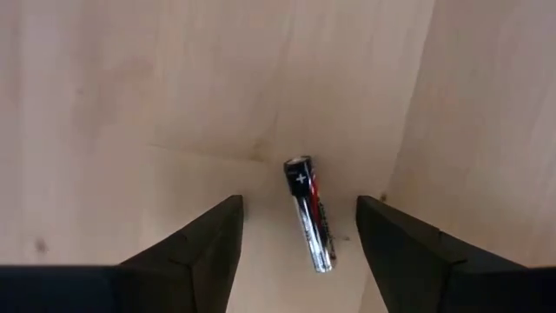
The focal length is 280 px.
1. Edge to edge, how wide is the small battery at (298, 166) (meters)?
0.010 m
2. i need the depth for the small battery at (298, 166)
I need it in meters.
0.103 m
